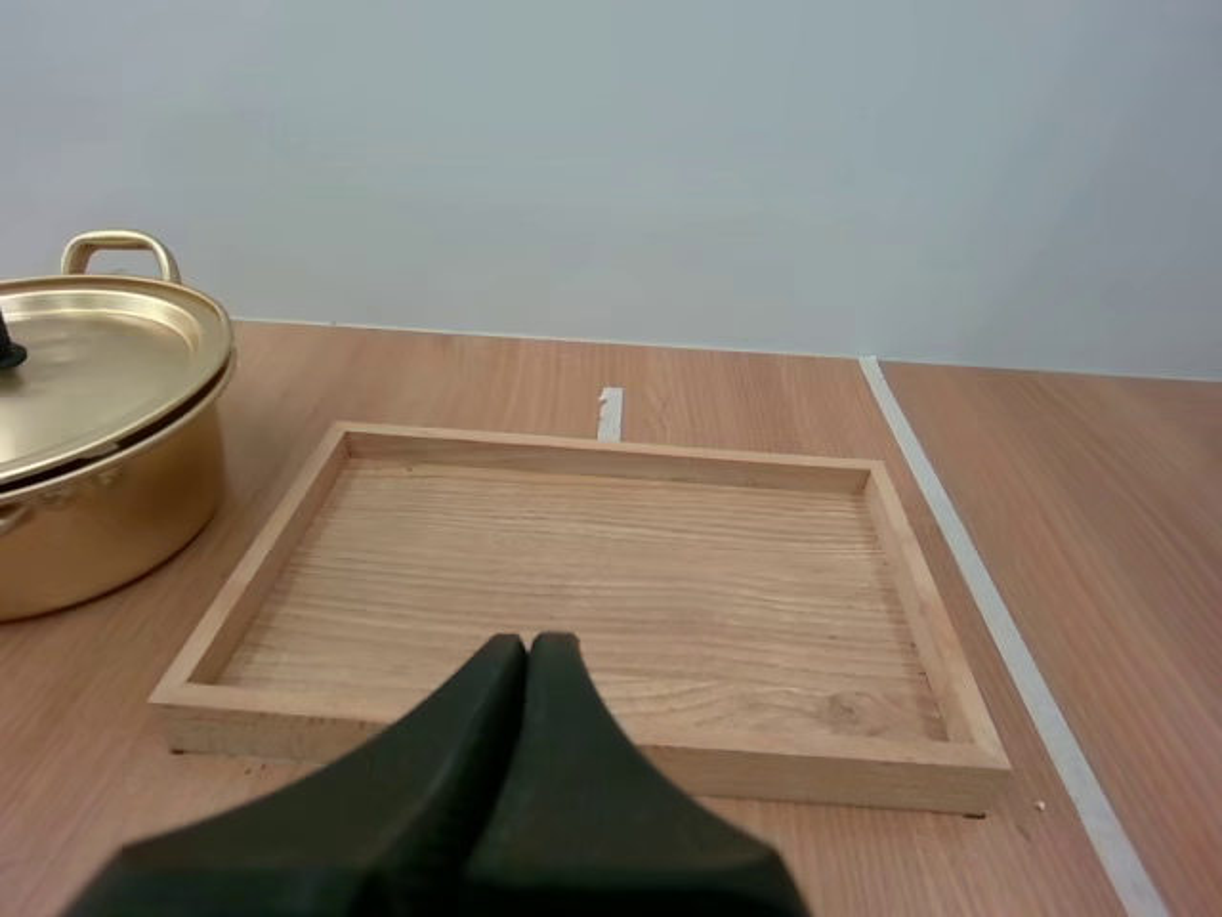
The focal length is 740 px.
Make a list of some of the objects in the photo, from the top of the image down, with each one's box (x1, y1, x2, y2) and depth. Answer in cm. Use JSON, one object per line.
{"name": "gold metal pot", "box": [0, 231, 237, 619], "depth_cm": 24.9}
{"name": "wooden tray", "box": [153, 424, 1008, 814], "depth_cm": 28.1}

